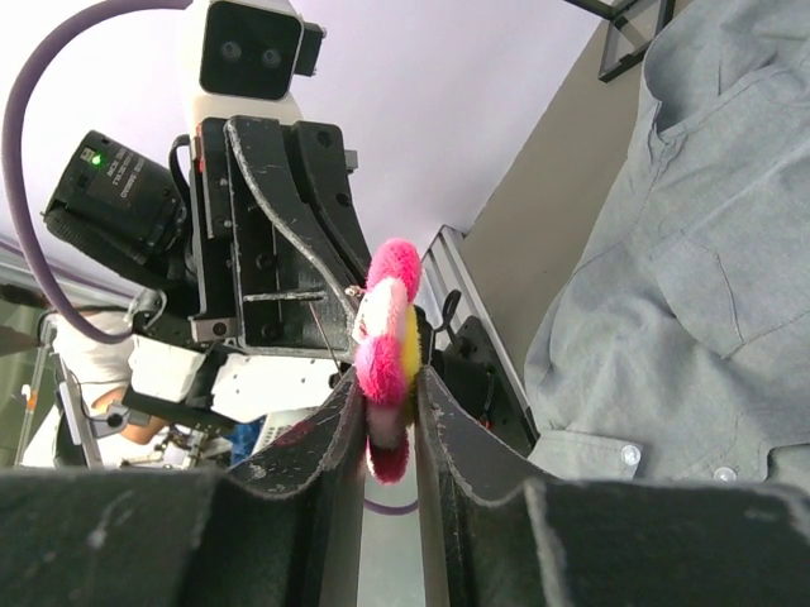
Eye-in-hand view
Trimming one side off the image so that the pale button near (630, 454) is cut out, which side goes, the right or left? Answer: Right
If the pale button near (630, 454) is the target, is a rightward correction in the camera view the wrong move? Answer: No
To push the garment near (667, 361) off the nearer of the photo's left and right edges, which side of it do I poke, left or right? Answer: Left
